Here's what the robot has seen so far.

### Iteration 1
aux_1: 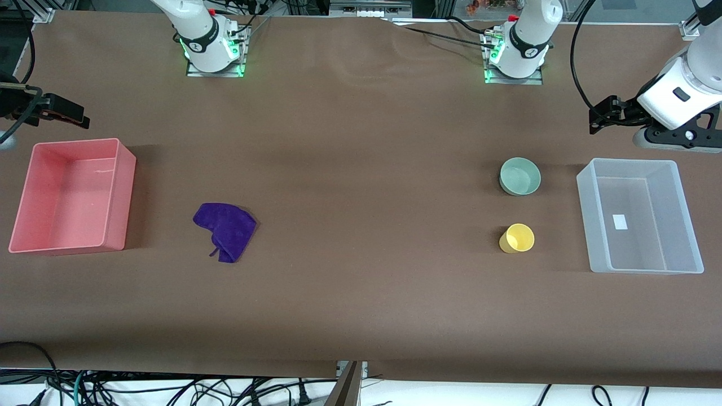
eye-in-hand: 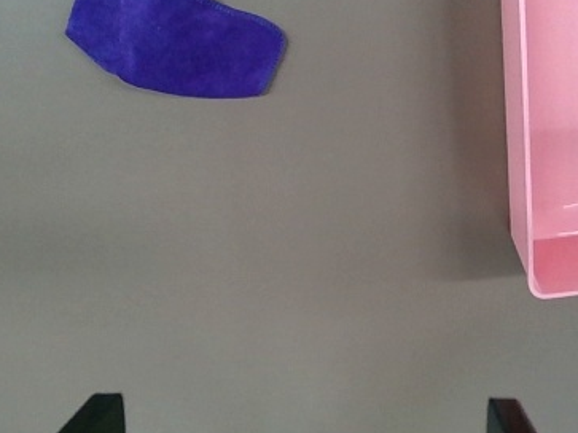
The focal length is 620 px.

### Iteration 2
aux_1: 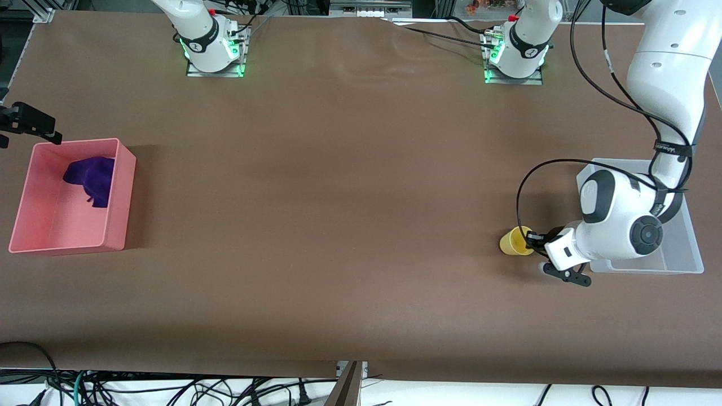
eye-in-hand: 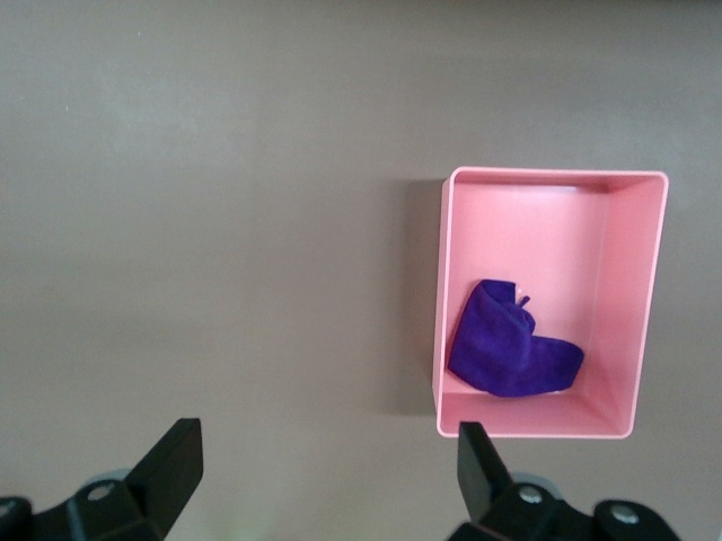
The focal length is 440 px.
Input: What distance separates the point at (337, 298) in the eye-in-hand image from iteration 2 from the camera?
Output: Approximately 60.3 cm
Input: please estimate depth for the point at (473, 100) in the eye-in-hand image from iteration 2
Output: Approximately 55.5 cm
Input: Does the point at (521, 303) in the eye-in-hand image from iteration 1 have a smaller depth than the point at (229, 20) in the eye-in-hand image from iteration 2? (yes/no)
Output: No
